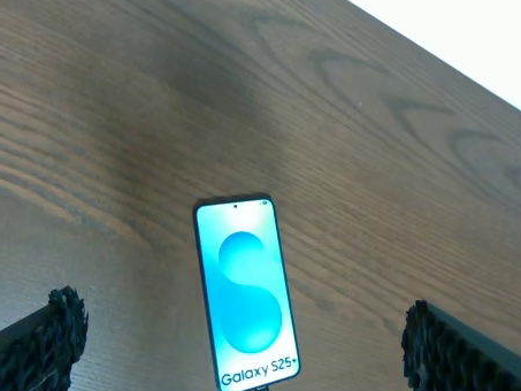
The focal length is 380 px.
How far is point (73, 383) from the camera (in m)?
0.267
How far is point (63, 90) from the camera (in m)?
0.307
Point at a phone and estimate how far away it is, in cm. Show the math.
Position in the image: (253, 337)
Opposite edges: (205, 299), (287, 287)
Size in pixels = √((287 − 205)² + (299 − 287)²) = 83 px
Actual size ≈ 7.3 cm
Distance = focal length × actual size / size in pixels = 380 × 7.3 / 83 = 33.4 cm
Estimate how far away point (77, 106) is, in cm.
30.8
